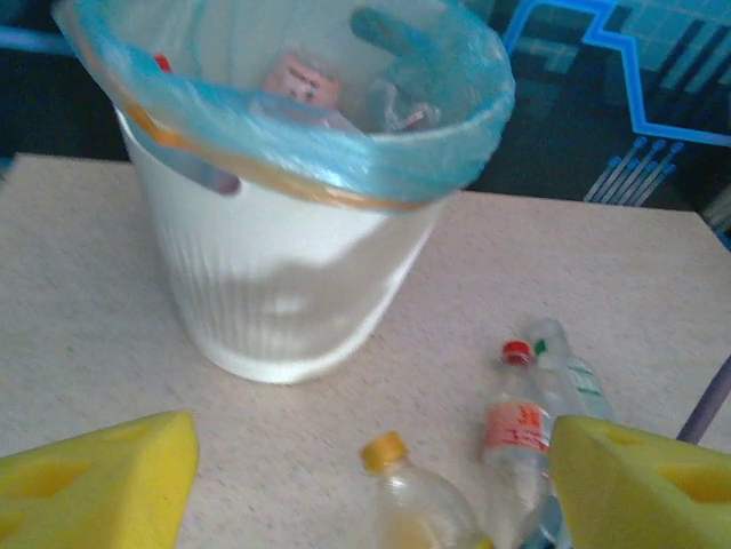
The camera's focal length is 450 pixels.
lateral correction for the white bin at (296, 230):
left
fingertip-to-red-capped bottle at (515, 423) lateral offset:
right: 13.1 centimeters
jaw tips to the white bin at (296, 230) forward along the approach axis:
17.0 centimeters
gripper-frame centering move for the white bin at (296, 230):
left: 4.4 centimeters / down: 2.1 centimeters
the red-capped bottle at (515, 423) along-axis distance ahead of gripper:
23.2 centimeters
